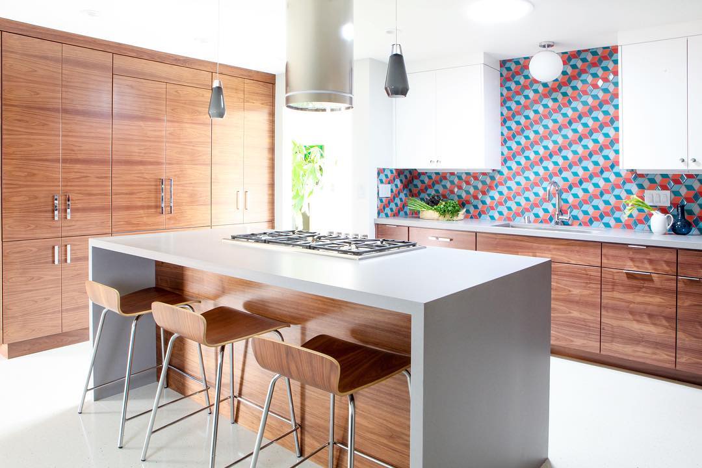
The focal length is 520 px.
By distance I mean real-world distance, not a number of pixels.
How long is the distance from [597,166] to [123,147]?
12.2 ft

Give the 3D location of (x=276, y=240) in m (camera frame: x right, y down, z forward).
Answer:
(-0.38, 0.03, 2.61)

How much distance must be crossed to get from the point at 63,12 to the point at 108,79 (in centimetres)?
71

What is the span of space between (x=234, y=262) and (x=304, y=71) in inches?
42.8

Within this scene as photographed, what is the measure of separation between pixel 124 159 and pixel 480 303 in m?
3.35

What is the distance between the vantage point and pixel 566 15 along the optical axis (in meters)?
3.21

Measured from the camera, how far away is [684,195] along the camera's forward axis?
363 centimetres

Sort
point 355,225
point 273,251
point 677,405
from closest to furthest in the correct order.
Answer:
point 273,251 → point 677,405 → point 355,225

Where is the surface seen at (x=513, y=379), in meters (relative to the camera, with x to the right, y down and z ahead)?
(0.61, 0.55, 1.94)

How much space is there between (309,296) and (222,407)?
0.99 metres

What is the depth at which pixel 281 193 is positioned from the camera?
5172 millimetres

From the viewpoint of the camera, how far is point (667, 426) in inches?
104

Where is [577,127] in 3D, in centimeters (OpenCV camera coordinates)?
(180, -84, 410)

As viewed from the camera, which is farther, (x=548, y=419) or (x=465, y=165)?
(x=465, y=165)

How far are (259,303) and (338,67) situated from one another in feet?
4.06

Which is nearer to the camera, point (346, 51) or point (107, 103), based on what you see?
point (346, 51)

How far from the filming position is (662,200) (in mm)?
3707

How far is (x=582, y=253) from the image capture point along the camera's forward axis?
3.48 metres

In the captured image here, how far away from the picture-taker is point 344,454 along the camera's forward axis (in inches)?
85.3

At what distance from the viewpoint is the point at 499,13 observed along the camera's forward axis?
10.3 feet

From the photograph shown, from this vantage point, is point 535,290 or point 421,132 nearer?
point 535,290

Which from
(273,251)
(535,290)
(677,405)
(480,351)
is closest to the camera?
(480,351)

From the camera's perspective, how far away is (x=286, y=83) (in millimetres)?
2686
